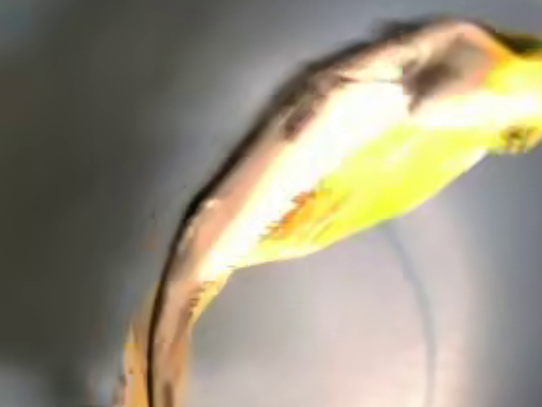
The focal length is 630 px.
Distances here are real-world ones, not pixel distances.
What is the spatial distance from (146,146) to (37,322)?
0.054 meters

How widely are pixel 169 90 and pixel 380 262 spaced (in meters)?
0.070

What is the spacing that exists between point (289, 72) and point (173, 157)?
0.036 m

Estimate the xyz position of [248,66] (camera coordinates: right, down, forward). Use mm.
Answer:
(-6, -35, 166)

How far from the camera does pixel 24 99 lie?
15.9 cm

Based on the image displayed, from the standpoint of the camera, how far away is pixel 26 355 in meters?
0.152

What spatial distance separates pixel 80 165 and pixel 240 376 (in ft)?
0.225

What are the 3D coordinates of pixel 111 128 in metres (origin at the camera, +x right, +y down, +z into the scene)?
(-0.042, -0.019, 0.161)

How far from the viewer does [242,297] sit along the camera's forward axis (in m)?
0.163

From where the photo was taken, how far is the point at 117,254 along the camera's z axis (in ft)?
0.520

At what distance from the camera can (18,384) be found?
0.497ft

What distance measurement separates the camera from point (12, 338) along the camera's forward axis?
0.499 feet

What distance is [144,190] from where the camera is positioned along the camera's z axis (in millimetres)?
161

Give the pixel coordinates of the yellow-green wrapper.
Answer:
(368, 140)

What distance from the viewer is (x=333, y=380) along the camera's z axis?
0.163 metres
